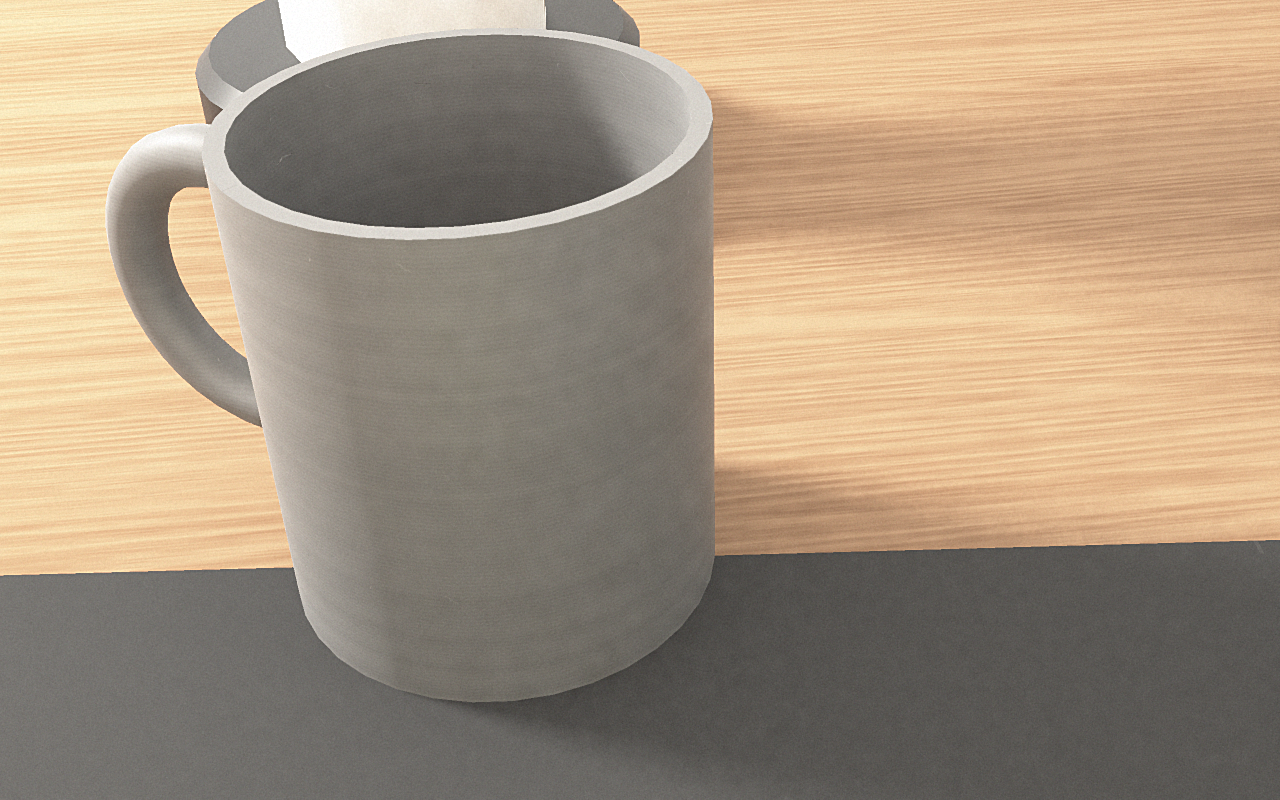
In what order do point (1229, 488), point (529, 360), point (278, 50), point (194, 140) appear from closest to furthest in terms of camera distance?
point (529, 360), point (194, 140), point (1229, 488), point (278, 50)

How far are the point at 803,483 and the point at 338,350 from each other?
0.347ft

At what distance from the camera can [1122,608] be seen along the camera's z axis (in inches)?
9.15

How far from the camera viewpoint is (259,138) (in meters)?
0.215

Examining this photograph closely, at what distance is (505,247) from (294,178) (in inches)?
2.50

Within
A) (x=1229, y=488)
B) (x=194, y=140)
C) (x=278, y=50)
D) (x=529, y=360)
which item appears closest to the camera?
(x=529, y=360)

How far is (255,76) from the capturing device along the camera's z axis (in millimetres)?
343

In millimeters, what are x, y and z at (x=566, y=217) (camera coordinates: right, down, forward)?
(-9, -22, 178)

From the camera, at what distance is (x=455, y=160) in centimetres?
24.3

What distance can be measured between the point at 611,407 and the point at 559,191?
6.1 centimetres

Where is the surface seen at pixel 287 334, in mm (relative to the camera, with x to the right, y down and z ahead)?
(-47, -9, 192)

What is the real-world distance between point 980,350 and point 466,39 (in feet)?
0.421

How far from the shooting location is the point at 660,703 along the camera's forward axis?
0.718 ft

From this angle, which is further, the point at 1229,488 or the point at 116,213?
the point at 1229,488

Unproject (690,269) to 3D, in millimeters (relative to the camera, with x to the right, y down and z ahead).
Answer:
(7, -18, 200)

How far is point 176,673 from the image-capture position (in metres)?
0.228

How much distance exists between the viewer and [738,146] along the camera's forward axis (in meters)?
0.384

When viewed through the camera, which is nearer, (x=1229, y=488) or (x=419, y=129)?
(x=419, y=129)

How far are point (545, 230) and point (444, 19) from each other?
0.171 m

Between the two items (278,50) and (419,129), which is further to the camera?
(278,50)

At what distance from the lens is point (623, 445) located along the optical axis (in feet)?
0.663

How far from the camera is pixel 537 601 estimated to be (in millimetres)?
210

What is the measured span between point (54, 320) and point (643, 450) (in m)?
0.176
